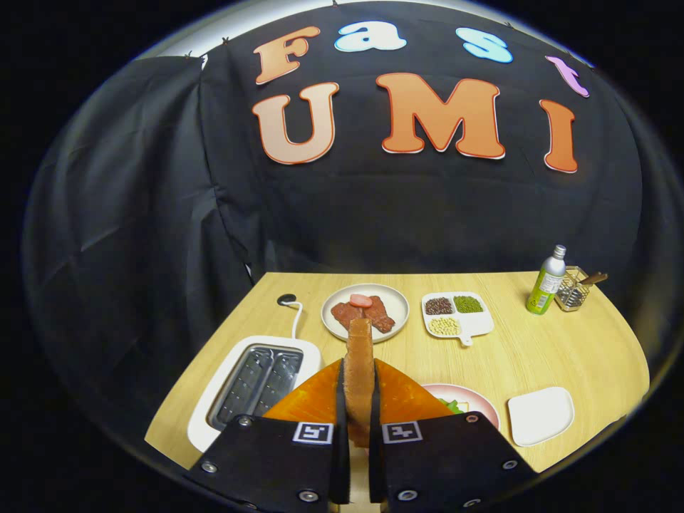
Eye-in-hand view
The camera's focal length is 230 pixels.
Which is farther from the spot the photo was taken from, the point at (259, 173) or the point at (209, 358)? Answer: The point at (259, 173)
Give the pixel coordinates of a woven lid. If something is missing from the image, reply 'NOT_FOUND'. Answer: NOT_FOUND
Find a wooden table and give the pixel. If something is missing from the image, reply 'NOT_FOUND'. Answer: (538, 349)
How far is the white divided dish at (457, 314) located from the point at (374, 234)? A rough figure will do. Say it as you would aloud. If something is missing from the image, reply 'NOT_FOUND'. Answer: Four hundred six millimetres
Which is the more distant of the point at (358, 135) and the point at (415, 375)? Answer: The point at (358, 135)
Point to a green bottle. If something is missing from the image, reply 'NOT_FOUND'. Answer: (546, 281)
